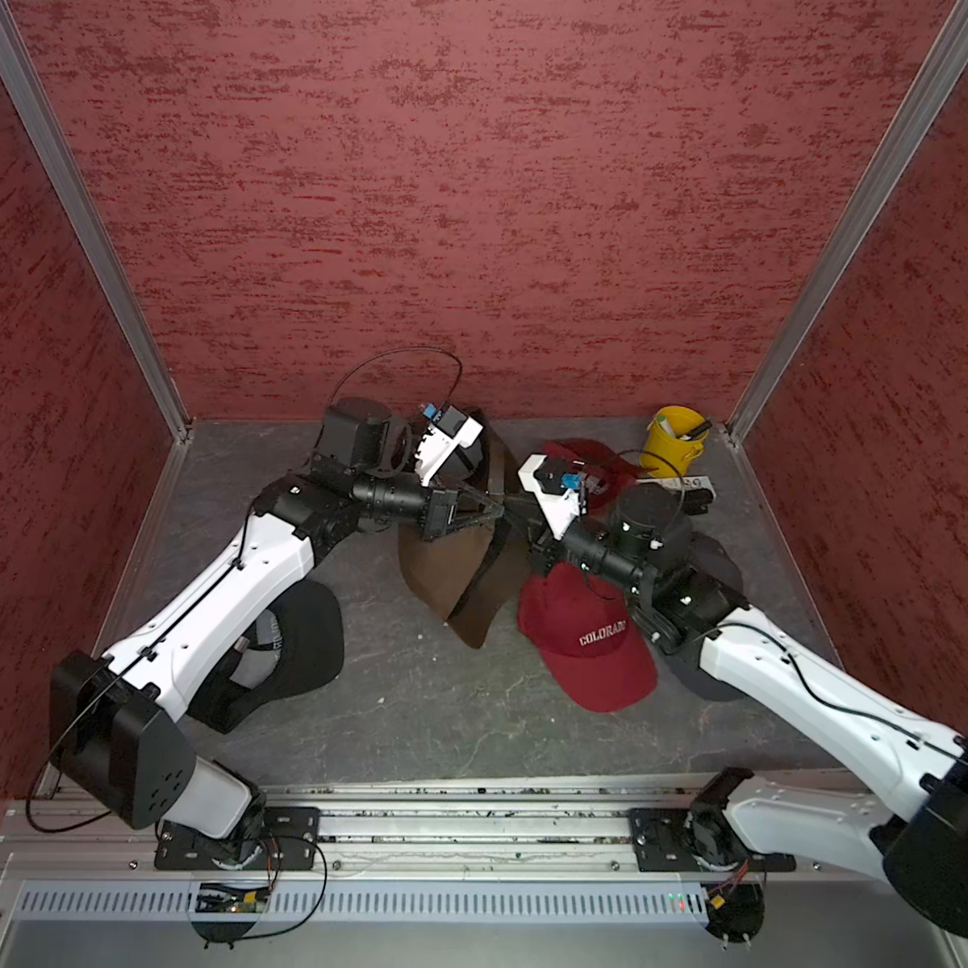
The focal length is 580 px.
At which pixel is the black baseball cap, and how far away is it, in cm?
(294, 644), 90.1 cm
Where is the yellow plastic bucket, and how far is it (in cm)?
(675, 435), 110.8 cm
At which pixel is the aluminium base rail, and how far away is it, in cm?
(557, 841), 76.7 cm
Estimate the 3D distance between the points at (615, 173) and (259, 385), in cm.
75.2
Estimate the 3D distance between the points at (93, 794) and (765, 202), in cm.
112.1
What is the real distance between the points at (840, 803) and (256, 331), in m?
1.061
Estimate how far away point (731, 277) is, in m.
1.002
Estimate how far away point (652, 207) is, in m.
0.907
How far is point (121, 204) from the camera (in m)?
0.909
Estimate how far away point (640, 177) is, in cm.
86.8
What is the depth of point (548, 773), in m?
0.810
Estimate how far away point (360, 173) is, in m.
0.861
